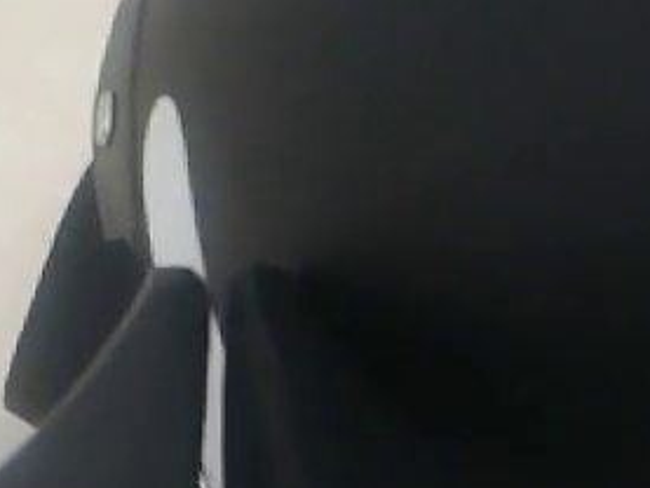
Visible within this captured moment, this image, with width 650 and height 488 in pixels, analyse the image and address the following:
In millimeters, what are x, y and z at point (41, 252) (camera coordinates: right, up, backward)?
(-114, -4, -460)

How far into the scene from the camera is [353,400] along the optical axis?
3.65 inches

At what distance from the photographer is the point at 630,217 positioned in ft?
0.309

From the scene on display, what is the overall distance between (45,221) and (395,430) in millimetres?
396

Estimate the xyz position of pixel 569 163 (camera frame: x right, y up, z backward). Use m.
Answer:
(0.020, 0.007, -0.098)

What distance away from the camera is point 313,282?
0.118 meters

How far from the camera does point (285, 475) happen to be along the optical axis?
0.085 meters

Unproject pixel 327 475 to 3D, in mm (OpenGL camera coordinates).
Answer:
(0, -15, -81)

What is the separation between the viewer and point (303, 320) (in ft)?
0.348

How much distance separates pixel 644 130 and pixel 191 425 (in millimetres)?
42

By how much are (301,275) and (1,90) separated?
1.289ft

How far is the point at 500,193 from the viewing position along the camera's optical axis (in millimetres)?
102

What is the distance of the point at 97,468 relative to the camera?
7.8 cm

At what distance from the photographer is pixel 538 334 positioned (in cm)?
10.0

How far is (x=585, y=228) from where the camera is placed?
0.097 meters

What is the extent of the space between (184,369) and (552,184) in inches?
1.35
